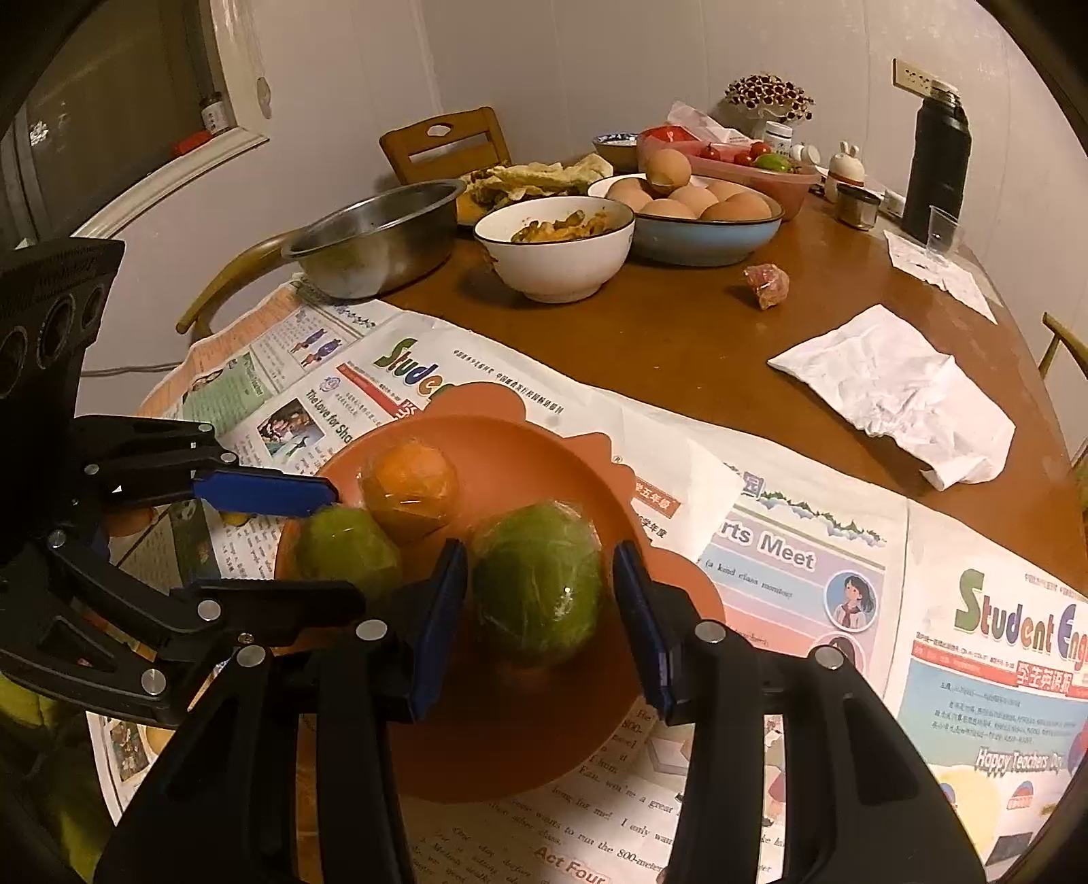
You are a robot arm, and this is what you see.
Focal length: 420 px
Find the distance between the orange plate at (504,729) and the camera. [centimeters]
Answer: 11.2 centimeters
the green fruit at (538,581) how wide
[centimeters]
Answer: 3.8 centimeters
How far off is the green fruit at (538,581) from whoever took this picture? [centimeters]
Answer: 10.9 centimeters
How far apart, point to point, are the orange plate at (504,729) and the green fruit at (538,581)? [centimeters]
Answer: 5.5 centimeters
